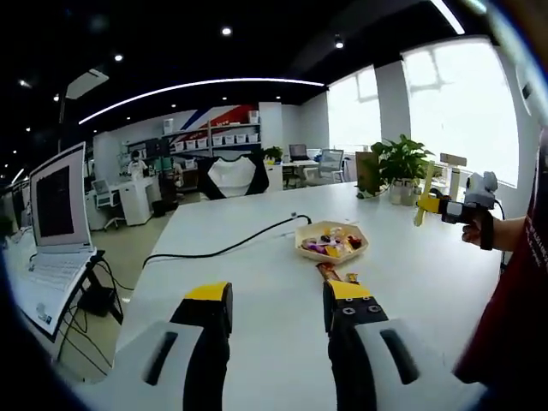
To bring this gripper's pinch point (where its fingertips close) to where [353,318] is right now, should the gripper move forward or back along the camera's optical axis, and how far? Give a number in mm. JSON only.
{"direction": "back", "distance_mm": 60}

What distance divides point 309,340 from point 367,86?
3.63m

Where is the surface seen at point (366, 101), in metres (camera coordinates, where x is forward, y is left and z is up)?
(2.643, -1.615, 1.878)

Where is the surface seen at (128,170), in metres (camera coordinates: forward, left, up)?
(3.081, 3.528, 0.766)

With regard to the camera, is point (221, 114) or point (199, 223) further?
point (221, 114)

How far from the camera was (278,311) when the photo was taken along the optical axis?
28.5 centimetres

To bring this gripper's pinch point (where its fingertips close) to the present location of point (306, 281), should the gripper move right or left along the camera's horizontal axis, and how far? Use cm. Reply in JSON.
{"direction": "right", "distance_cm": 6.1}

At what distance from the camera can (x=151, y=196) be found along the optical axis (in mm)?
2990

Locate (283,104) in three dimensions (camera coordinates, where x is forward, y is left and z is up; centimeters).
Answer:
(485.7, -14.1, 300.3)

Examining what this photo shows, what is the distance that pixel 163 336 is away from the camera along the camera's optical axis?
4.5 centimetres

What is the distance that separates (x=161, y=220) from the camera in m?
2.73

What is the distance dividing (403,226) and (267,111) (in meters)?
4.96

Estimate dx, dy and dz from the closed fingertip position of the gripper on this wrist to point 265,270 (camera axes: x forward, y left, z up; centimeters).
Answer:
(28.2, 2.9, -10.8)

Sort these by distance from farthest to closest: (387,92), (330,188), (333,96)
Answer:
(333,96) > (387,92) > (330,188)

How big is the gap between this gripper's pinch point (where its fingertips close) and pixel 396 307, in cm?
29.1

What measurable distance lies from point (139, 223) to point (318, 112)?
477.9 cm

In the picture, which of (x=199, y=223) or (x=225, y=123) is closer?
(x=199, y=223)

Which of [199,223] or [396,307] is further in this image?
[199,223]

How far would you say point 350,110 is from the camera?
10.293 ft

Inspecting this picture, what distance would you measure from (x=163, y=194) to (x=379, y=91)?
4622 mm

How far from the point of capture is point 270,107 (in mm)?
4641

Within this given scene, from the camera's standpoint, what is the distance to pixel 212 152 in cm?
450.6

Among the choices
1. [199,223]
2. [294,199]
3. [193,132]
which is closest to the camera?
[199,223]

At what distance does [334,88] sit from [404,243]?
417.9cm

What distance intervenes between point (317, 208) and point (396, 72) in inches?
109.01

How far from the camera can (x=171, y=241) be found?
0.54 metres

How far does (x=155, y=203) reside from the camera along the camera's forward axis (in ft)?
9.48
